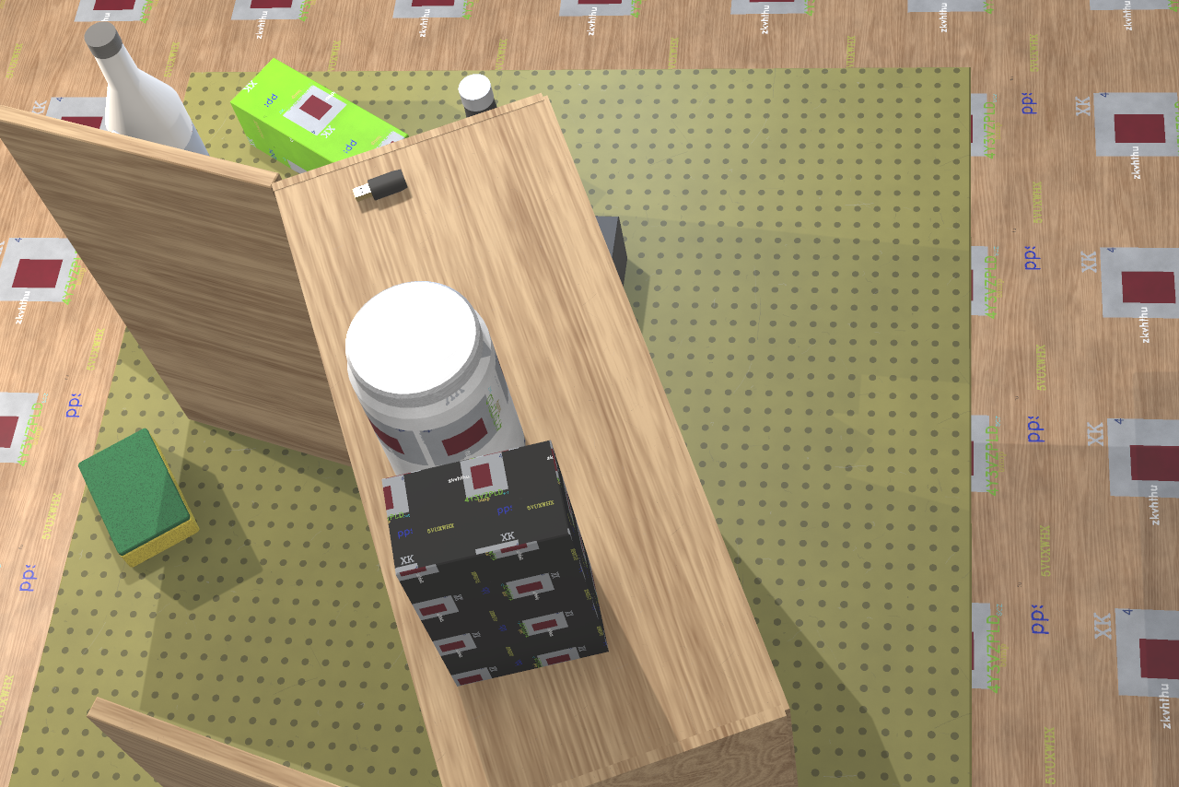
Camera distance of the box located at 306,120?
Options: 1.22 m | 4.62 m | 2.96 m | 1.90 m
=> 1.90 m
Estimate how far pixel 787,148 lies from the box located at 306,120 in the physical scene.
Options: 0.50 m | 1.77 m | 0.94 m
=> 0.50 m
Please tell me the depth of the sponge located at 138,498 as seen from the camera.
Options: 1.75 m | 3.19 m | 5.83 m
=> 1.75 m
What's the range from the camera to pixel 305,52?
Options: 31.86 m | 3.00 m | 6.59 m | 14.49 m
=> 3.00 m
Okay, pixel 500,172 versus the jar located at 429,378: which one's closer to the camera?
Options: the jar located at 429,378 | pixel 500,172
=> the jar located at 429,378
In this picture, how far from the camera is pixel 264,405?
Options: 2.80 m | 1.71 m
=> 1.71 m
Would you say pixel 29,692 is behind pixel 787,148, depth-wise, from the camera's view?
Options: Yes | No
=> Yes
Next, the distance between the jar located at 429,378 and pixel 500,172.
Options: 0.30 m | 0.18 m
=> 0.30 m
